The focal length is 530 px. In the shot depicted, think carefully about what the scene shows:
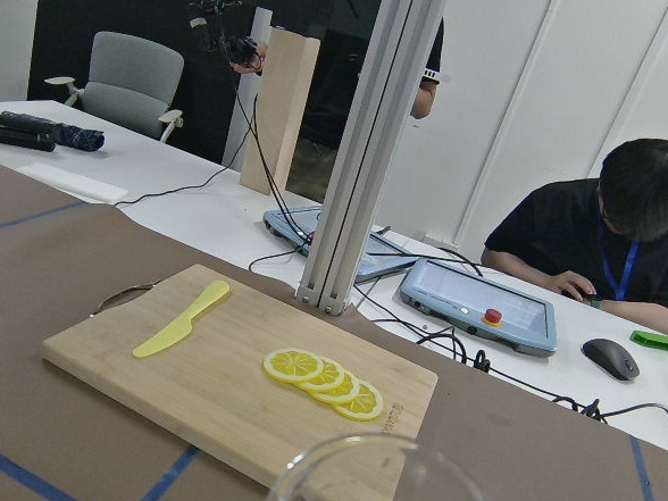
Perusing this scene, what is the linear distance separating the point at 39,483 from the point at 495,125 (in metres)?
2.321

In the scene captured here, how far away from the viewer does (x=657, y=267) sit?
139.4 cm

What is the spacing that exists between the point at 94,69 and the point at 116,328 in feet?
7.961

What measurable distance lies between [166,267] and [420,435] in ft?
1.239

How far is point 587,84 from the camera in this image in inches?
86.76

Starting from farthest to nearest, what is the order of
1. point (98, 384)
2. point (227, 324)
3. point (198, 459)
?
point (227, 324) > point (98, 384) > point (198, 459)

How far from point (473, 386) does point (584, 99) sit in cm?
199.7

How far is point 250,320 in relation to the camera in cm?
58.4

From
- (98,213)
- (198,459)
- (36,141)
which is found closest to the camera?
(198,459)

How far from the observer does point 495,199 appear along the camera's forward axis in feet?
8.084

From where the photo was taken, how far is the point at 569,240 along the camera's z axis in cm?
147.0

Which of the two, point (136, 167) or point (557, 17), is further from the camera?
point (557, 17)

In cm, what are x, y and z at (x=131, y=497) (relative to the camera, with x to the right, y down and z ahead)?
(-14.5, 17.6, 37.1)

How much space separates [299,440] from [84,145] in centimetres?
109.7

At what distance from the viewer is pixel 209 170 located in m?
1.415

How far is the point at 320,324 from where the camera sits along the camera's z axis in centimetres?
61.6

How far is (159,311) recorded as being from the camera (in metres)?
0.552

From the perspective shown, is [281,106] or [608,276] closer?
[281,106]

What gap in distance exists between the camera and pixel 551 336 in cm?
97.4

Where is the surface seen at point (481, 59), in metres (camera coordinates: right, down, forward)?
(0.639, -0.830, 2.301)

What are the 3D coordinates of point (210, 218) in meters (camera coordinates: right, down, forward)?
(-0.264, -0.068, 1.121)

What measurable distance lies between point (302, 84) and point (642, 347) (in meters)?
0.968
